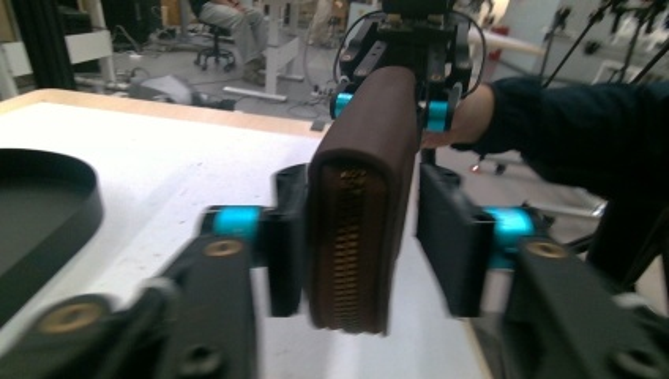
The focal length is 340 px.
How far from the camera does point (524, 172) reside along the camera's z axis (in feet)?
7.30

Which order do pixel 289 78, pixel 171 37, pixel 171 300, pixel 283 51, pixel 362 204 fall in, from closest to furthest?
pixel 171 300
pixel 362 204
pixel 283 51
pixel 289 78
pixel 171 37

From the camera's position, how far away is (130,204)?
11.84 inches

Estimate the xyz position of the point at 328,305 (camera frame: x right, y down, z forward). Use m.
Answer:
(-0.002, 0.033, 0.097)

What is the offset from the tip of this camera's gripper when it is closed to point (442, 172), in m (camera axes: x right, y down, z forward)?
(0.024, -0.013, -0.007)

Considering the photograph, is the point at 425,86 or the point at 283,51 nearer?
the point at 425,86

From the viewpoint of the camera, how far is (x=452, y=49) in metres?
0.21

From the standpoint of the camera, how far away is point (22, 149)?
0.29 meters

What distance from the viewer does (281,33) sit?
9.537 feet

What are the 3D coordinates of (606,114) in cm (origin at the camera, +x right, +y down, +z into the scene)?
(25.8, -7.1, 32.2)

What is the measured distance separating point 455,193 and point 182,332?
0.235 feet

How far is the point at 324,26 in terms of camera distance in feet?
10.40

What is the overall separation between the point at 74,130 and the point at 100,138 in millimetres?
40

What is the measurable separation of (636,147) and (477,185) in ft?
5.67

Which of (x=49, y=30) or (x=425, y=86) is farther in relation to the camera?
(x=49, y=30)

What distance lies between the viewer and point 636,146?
332mm

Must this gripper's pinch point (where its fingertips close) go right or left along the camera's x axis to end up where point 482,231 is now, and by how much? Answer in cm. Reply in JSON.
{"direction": "right", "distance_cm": 2.4}

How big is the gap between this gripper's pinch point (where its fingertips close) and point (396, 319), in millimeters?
150

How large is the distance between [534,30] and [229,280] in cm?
316.2

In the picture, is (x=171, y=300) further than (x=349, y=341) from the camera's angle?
No

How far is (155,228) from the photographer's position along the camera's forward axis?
279 mm

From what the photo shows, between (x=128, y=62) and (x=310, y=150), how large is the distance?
299.9 cm

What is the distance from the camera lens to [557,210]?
164.6 cm

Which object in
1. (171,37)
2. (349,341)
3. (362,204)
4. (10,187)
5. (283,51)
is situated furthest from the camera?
(171,37)

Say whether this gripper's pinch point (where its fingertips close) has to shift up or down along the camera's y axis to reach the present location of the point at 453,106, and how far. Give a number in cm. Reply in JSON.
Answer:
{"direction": "up", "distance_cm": 5.0}

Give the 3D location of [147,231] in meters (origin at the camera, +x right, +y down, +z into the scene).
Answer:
(-0.150, 0.034, 0.274)

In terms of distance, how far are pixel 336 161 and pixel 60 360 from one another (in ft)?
0.21
